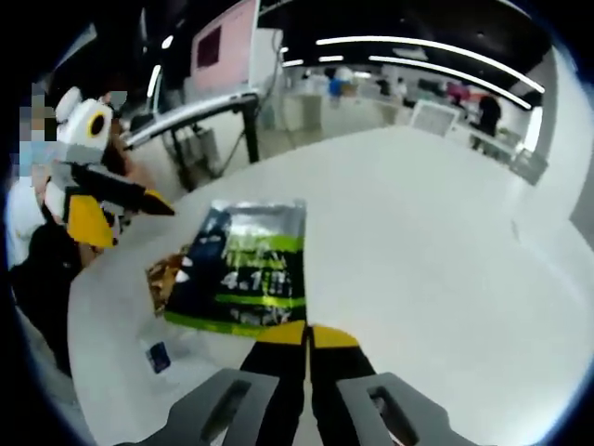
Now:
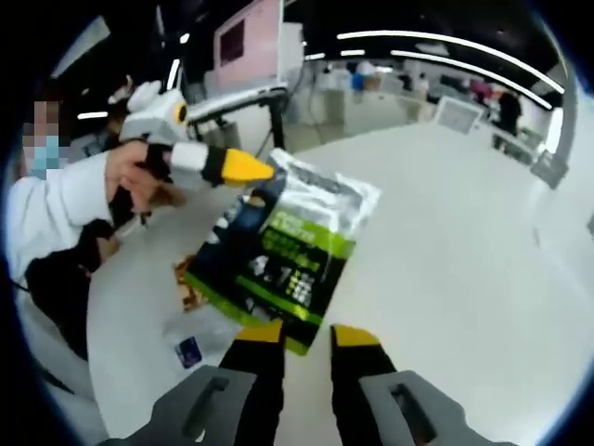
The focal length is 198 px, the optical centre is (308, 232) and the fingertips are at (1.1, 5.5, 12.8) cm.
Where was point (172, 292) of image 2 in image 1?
[144, 297]
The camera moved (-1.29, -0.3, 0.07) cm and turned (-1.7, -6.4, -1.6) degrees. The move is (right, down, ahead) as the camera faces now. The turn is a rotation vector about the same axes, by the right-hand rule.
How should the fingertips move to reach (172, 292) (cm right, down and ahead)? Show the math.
In image 1: (144, 297)
Lens distortion: too large to triangulate
Depth ≈ 15.0 cm
Right of the camera ≈ -13.1 cm
Down from the camera ≈ 5.7 cm
Offset = (right, down, depth) − fingertips = (-13.1, 5.7, 15.0) − (1.1, 5.5, 12.8) = (-14.2, 0.2, 2.2) cm
Would closing now pinch that exact spot? no
